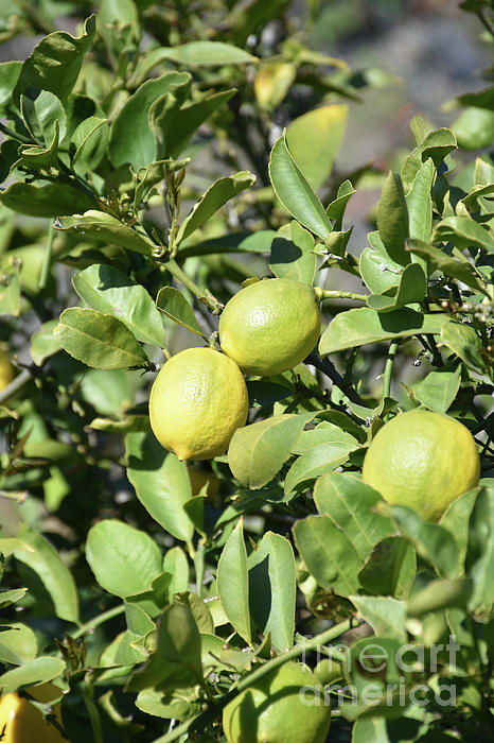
**Question:** Is the citrus fruit at pixel 422,462's width under 0.098 m?
**Answer:** yes

**Question:** Looking at the picture, what's the actual width of the stem at pixel 389,368 in m?
**Answer:** about 0.005 m

**Question:** Give me the longest visible dimension of the leaf at pixel 235,583. I need it in m.
**Answer:** about 0.073 m

